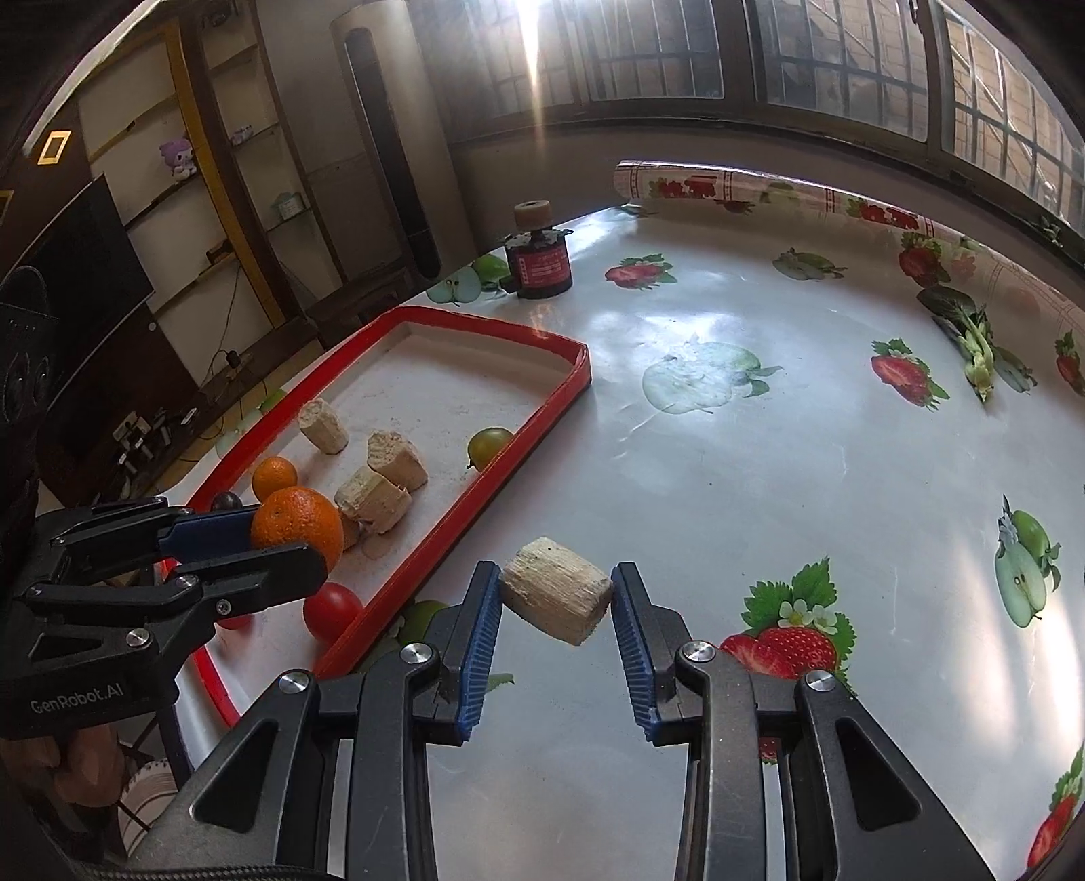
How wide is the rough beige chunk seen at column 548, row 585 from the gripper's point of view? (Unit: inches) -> Around 1.2 inches
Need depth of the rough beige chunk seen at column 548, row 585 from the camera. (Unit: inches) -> Around 4.4 inches
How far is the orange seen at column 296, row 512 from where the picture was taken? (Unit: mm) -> Around 122 millimeters
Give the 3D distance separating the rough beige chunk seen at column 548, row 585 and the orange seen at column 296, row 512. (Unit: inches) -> Around 3.5 inches
